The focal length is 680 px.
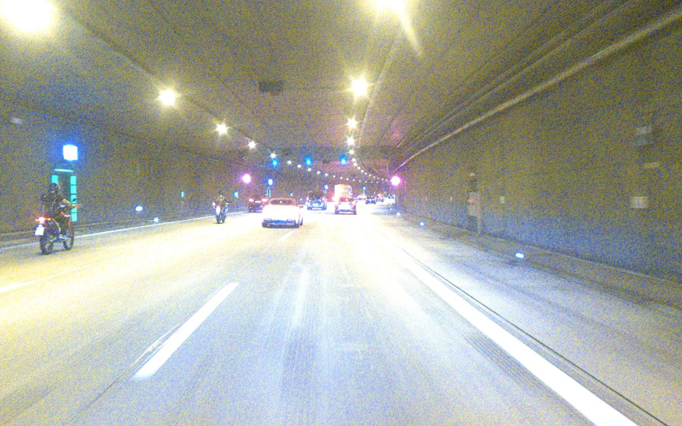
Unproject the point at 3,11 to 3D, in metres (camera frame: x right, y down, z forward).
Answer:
(-6.53, -3.73, 13.03)

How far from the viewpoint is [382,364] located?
638 cm

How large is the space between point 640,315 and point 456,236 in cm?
1621

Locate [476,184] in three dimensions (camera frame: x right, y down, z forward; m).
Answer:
(5.24, -1.04, 26.45)

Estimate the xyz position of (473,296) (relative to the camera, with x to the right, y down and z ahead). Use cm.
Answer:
(209, 125, 1080)

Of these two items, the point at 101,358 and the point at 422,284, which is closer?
the point at 101,358

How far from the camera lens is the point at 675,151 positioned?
1119 cm

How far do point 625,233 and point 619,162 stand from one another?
1327 mm

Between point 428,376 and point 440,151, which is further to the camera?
point 440,151

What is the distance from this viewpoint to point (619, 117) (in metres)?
13.3

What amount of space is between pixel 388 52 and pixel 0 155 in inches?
506

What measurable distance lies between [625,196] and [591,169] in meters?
1.67

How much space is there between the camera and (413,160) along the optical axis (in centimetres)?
4900

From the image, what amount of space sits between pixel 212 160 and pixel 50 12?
42.6m

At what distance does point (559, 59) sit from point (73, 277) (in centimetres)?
1114

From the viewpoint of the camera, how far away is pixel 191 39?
15.8 metres

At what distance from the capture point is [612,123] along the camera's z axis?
13635 mm

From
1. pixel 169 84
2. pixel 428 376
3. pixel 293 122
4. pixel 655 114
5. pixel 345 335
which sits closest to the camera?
pixel 428 376

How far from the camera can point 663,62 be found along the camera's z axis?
37.7ft

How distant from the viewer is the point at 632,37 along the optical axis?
1189 centimetres

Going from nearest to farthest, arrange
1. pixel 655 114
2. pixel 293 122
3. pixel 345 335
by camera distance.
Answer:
pixel 345 335 → pixel 655 114 → pixel 293 122

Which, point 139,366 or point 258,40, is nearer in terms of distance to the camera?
point 139,366

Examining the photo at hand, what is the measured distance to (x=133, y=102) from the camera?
83.4 ft
